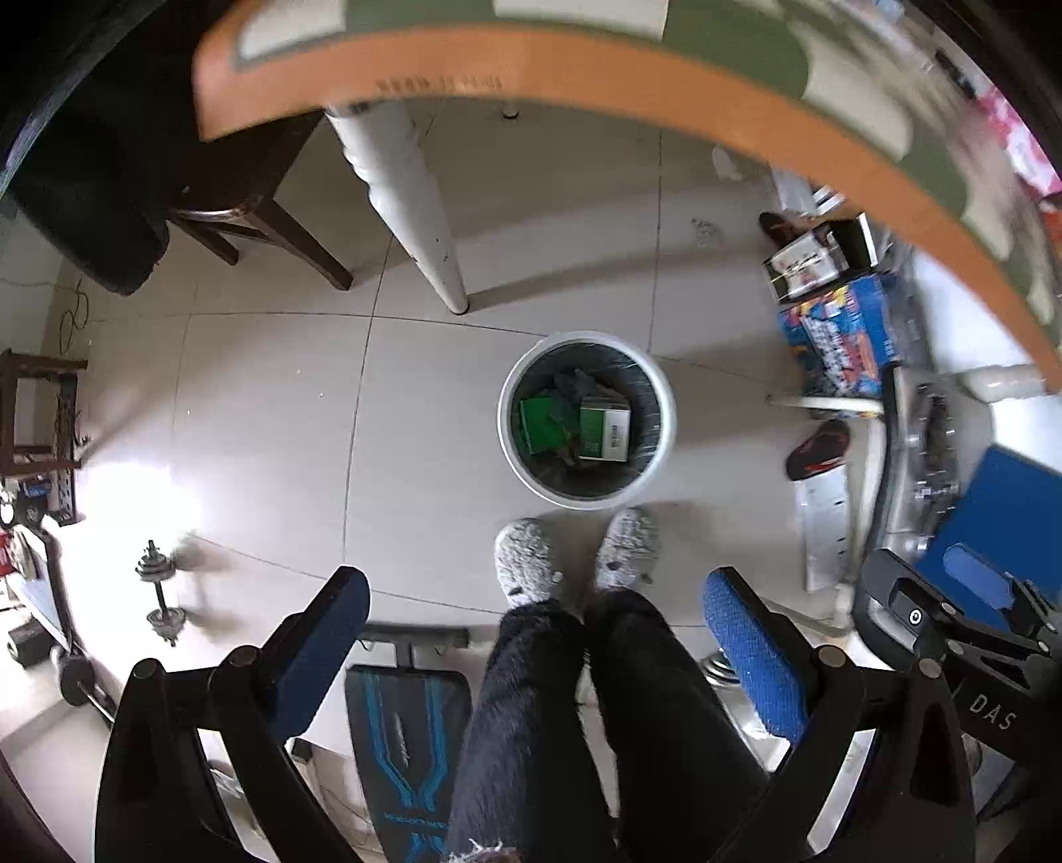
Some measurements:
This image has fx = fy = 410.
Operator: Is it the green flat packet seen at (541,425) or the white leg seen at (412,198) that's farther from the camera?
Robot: The green flat packet
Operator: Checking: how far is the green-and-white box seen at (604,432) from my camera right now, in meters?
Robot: Around 0.630 m
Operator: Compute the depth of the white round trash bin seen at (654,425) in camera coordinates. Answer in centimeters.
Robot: Around 59.8 cm
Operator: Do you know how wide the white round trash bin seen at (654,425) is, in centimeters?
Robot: Around 25.0 cm
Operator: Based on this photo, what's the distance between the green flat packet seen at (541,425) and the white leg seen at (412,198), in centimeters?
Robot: Around 39.7 cm
